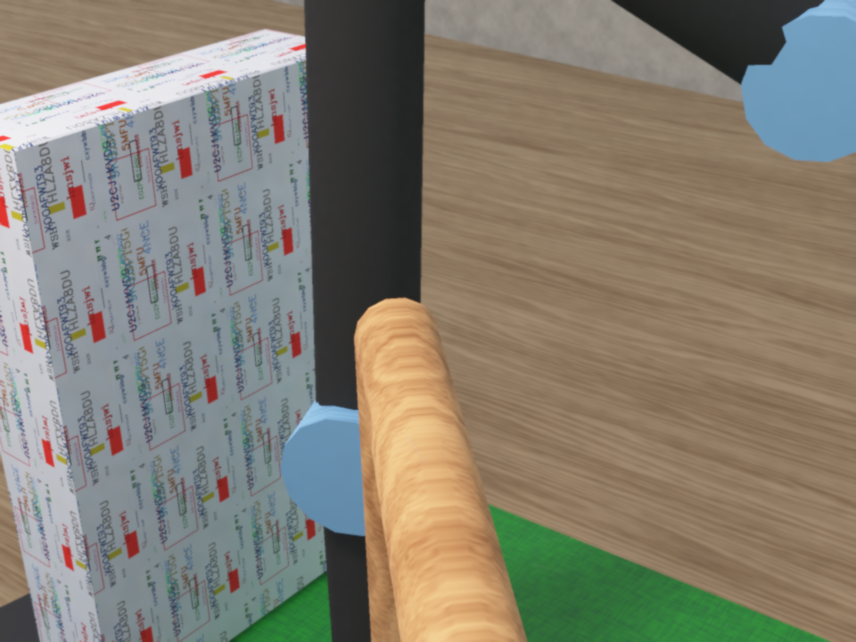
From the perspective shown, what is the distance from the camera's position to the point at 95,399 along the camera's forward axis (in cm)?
56.4

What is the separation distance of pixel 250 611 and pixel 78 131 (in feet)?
0.971

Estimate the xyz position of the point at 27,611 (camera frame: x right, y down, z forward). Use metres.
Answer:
(-0.225, 0.163, 0.710)

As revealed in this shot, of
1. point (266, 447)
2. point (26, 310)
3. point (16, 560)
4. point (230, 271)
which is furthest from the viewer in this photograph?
point (16, 560)

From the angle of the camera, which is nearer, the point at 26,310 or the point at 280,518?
the point at 26,310

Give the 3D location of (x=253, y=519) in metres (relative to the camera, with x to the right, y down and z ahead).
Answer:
(-0.093, 0.105, 0.671)

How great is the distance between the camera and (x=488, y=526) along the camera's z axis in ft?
0.964

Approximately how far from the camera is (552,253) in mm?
2689

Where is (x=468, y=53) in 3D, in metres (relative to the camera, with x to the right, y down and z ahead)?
(0.133, -0.875, 4.142)

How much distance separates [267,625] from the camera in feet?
2.291

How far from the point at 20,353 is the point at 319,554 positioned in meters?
0.239

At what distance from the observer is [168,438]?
605 mm

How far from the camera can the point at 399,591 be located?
280 millimetres

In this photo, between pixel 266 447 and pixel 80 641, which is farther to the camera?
pixel 266 447

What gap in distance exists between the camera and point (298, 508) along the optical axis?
69.9cm

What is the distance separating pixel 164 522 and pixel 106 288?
13.2 centimetres

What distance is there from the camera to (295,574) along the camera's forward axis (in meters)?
0.713

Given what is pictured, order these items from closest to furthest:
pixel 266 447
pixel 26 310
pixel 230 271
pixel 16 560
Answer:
pixel 26 310, pixel 230 271, pixel 266 447, pixel 16 560

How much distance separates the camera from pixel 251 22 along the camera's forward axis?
459.7cm

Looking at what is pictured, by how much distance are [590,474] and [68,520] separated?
1427 millimetres

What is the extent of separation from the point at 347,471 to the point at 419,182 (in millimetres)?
121

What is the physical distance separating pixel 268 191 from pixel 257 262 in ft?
0.117

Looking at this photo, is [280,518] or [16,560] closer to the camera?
[280,518]
